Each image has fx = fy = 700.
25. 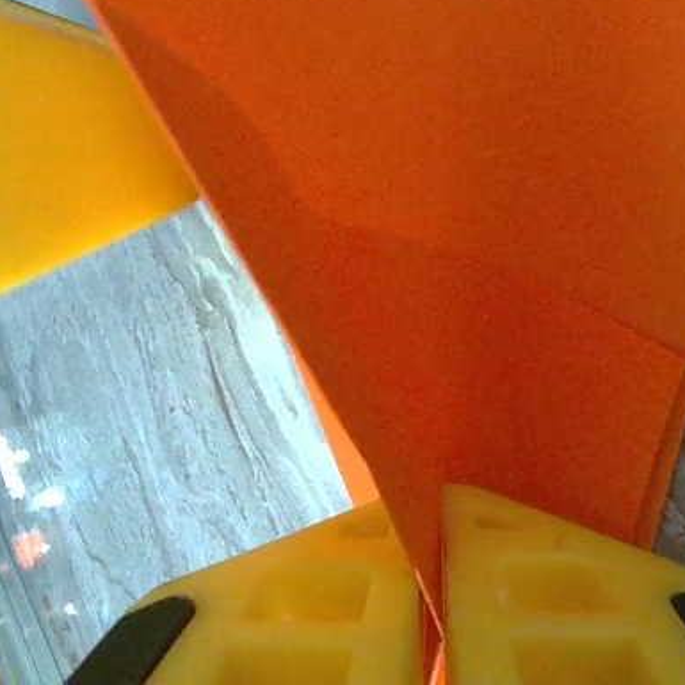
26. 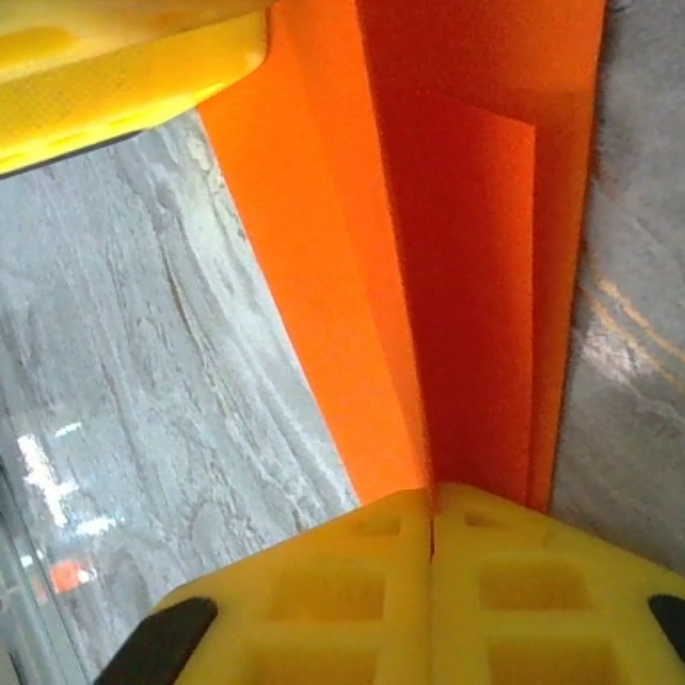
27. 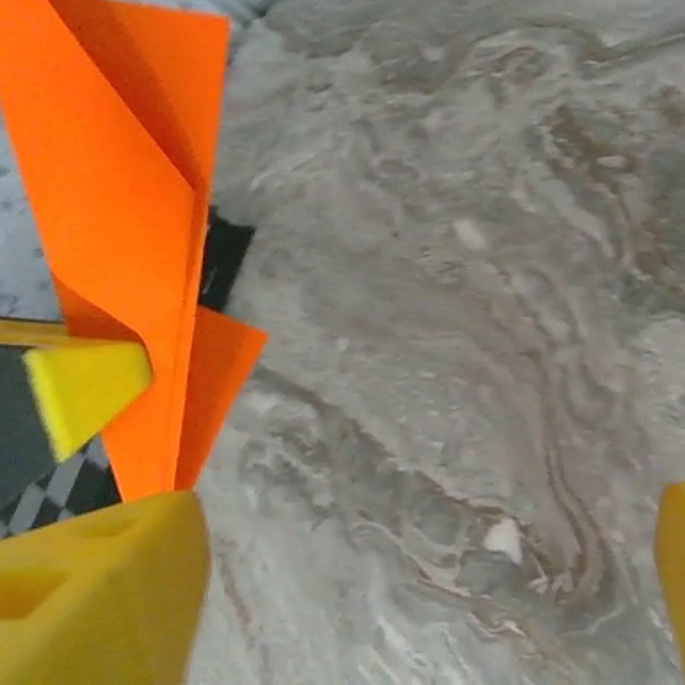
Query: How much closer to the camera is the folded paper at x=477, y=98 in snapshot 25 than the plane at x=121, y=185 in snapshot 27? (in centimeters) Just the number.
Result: 13.7
